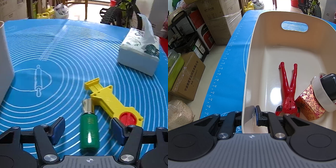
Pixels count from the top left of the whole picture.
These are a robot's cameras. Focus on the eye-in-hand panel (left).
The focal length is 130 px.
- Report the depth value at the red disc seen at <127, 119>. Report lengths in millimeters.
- 166 mm
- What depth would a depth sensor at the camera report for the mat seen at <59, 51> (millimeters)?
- 309 mm
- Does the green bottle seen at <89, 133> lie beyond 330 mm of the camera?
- No
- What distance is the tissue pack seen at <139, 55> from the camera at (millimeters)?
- 246 mm
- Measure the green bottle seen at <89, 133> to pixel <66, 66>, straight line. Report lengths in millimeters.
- 160 mm
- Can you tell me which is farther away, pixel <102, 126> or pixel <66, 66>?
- Pixel <66, 66>
